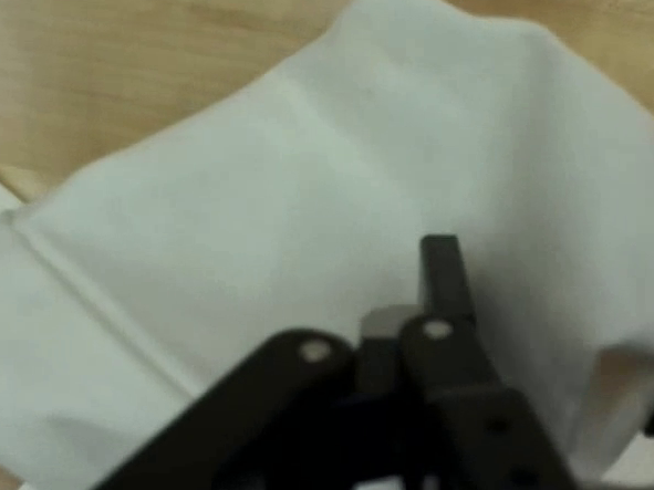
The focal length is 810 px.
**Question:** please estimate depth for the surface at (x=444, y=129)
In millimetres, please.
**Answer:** Maybe 180 mm.

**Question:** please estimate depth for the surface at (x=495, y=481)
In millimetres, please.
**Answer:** Maybe 86 mm.

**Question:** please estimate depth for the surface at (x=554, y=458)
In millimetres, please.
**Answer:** Maybe 90 mm.

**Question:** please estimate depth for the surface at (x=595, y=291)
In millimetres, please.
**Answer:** Maybe 134 mm.

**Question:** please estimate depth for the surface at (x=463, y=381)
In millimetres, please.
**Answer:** Maybe 111 mm.

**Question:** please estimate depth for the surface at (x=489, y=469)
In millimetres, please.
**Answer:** Maybe 88 mm.

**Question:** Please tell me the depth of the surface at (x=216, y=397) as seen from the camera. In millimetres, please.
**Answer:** 109 mm.

